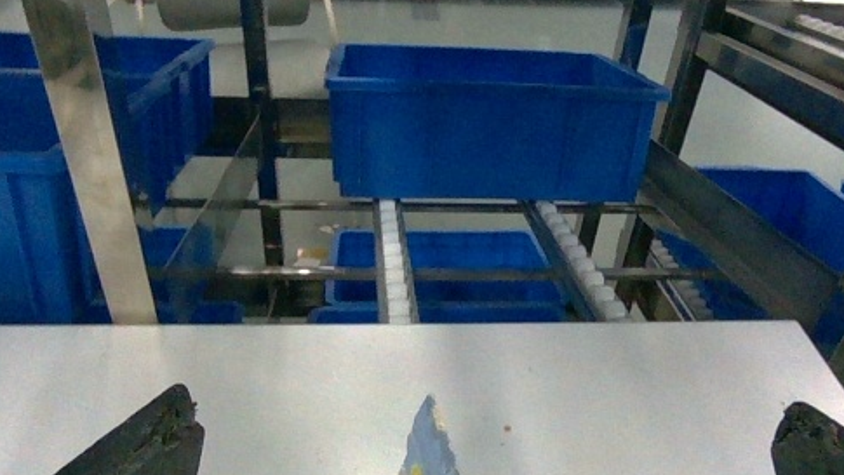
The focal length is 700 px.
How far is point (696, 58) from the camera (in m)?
1.128
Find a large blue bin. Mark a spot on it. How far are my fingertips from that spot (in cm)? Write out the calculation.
Where the fingertips would meet: at (489, 412), depth ≈ 10.1 cm
Large blue bin: at (542, 133), depth ≈ 95.3 cm
Ahead = object depth − fingertip depth = 95.3 − 10.1 = 85.2 cm
Right of the fingertips ≈ 14.8 cm
Down from the fingertips ≈ -18.7 cm
Distance = √(ahead² + right² + down²) = √(85.2² + 14.8² + (-18.7)²) = 88.5 cm
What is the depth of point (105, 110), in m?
0.451
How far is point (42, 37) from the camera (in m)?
0.421
